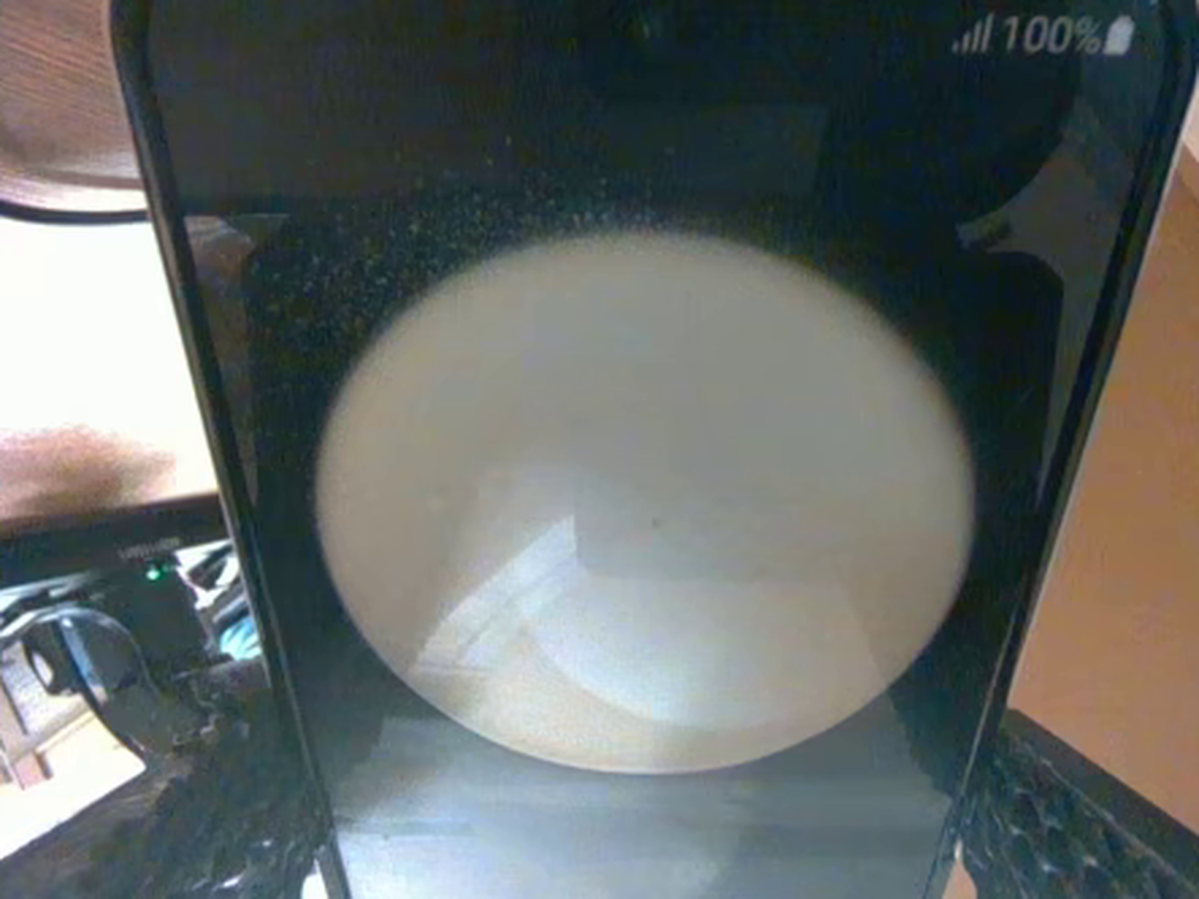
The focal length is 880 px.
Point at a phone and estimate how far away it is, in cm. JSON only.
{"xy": [656, 231], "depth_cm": 6.8}
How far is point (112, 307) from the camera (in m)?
0.32
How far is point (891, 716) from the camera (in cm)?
8.7
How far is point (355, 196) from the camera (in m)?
0.07
